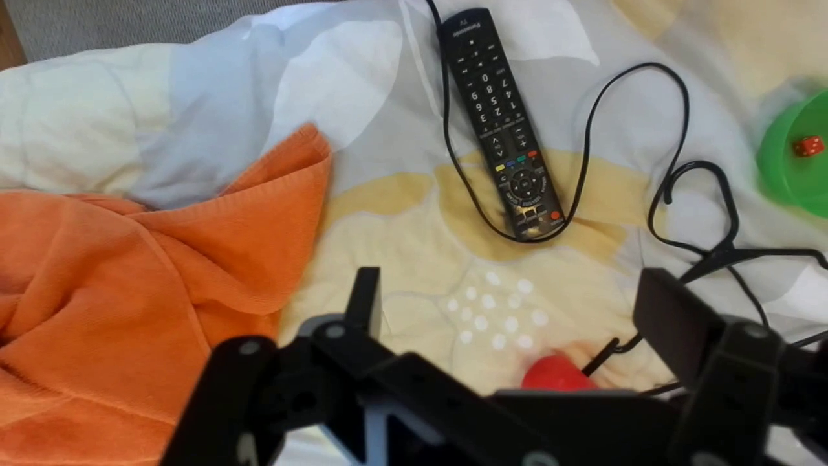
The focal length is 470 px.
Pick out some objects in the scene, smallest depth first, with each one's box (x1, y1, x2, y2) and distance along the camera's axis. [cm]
orange towel: [0, 126, 331, 466], 37.5 cm
black remote control: [439, 8, 565, 241], 41.8 cm
green bowl: [757, 90, 828, 218], 45.3 cm
black clothes hanger: [582, 161, 828, 375], 46.3 cm

